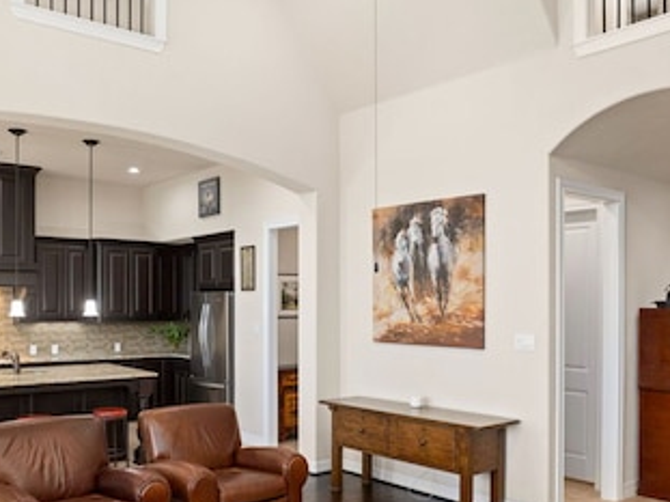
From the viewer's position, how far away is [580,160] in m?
5.15

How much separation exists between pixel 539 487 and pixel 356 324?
7.09 feet

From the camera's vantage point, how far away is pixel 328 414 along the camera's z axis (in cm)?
621

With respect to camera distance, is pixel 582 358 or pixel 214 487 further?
pixel 582 358

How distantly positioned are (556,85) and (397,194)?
5.21 ft

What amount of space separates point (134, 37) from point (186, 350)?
5179 mm

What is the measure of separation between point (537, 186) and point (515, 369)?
131 cm

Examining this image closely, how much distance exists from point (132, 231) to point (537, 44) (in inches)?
251

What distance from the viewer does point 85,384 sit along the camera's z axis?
247 inches

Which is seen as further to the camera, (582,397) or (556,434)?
(582,397)

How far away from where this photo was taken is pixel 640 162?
5.50 m

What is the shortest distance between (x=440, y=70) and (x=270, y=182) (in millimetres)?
2042

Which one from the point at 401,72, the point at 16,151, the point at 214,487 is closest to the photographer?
the point at 214,487

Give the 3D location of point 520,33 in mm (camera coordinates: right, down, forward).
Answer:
(1267, -1482, 4920)

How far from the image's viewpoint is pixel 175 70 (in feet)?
17.3

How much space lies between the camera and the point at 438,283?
5.51 metres

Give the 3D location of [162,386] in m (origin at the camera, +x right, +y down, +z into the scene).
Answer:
(-2.32, 1.83, 9.08)

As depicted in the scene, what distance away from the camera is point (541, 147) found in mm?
4889

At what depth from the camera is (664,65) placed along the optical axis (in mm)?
4248

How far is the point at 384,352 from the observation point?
5.94 meters

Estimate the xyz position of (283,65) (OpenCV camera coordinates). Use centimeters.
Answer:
(-45, -157, 601)

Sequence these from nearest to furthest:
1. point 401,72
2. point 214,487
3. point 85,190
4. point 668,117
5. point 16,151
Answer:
point 214,487
point 668,117
point 401,72
point 16,151
point 85,190

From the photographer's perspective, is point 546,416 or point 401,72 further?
point 401,72
